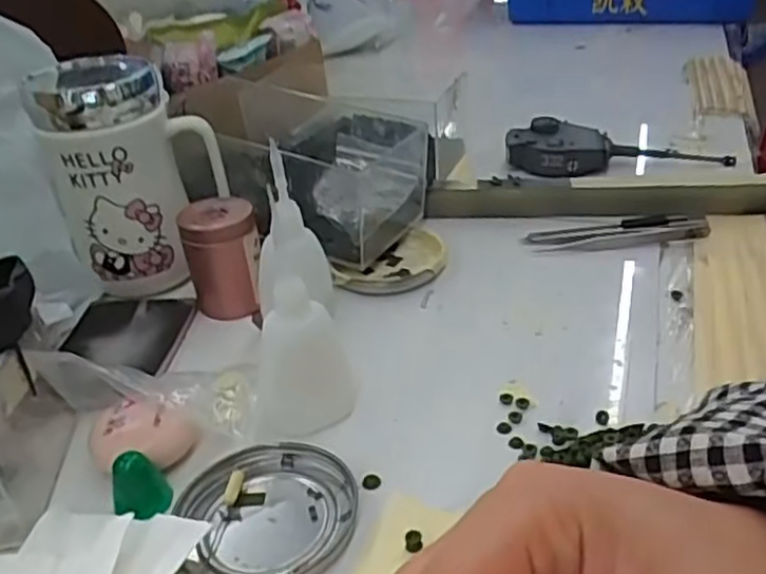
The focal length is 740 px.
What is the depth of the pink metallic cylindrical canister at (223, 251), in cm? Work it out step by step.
Edge pixels: (211, 197), (237, 318)
True size ≈ 7.7 cm
Size in pixels = √((237 - 211)² + (318 - 197)²) = 124 px
Depth = focal length · true size / size in pixels = 740 · 7.7 / 124 = 46.0 cm
